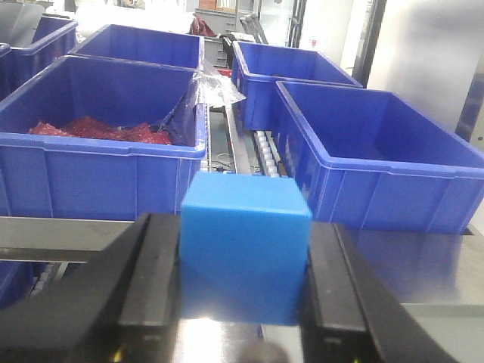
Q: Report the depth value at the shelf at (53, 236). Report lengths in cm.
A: 61.4 centimeters
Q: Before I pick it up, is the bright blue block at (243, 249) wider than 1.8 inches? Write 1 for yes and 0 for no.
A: 0
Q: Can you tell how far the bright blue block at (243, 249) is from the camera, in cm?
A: 9.6 centimeters
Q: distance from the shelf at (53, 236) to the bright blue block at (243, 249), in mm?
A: 604 millimeters
